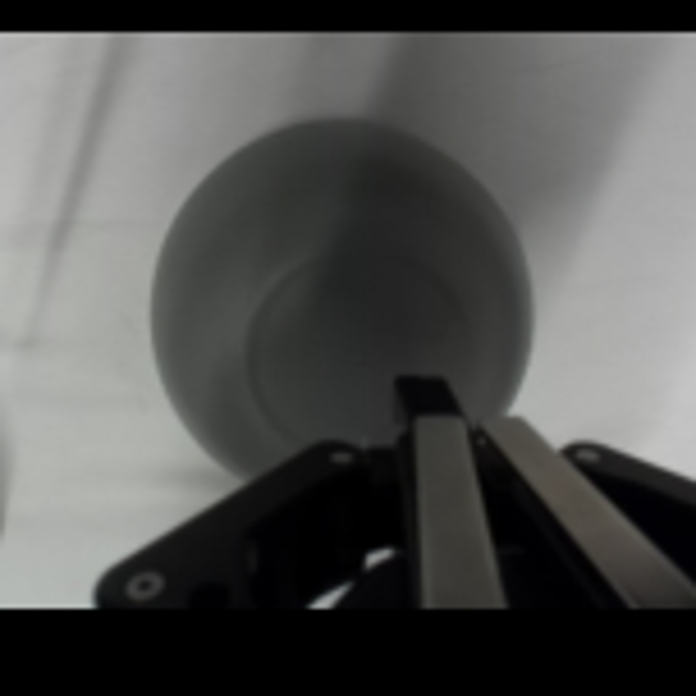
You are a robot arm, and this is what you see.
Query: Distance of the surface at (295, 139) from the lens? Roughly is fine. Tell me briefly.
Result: 215 mm.
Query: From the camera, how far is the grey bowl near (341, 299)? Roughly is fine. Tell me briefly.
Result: Depth: 192 mm.
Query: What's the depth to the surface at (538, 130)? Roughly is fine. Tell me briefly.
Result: The camera is 247 mm from the surface at (538, 130).
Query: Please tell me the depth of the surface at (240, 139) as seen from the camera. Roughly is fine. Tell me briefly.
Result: Roughly 230 mm.
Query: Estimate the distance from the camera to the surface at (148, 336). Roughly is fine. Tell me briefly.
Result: About 246 mm from the camera.
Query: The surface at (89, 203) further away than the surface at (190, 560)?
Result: yes
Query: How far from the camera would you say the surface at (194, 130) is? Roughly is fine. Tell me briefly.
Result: Roughly 226 mm.
